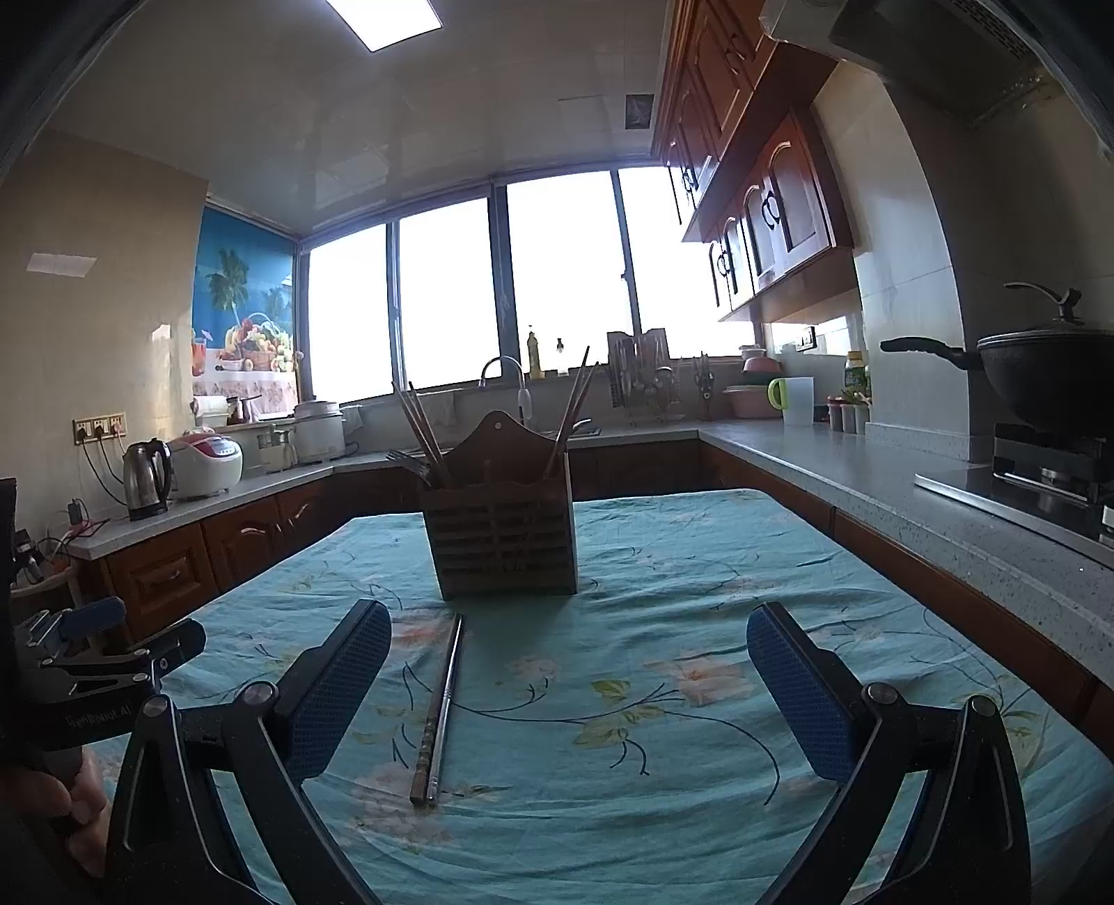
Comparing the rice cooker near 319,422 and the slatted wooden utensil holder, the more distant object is the rice cooker.
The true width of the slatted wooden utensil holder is 5.8 in.
